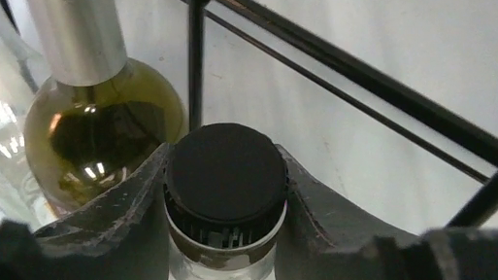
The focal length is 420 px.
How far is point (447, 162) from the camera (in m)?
0.260
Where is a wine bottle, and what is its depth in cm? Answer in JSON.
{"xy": [104, 116], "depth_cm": 16.4}
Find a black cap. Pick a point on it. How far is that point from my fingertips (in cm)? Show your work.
Where the fingertips would meet: at (221, 155), depth ~ 14.9 cm
Black cap: at (224, 191), depth ~ 9.3 cm
Ahead = object depth - fingertip depth = 9.3 - 14.9 = -5.6 cm
Right of the fingertips ~ 0.1 cm
Down from the fingertips ~ 0.1 cm
Straight-line distance = sqrt(ahead**2 + right**2 + down**2) = sqrt((-5.6)**2 + 0.1**2 + 0.1**2) = 5.6 cm
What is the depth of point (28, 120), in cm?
17.9
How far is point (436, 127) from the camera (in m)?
0.083
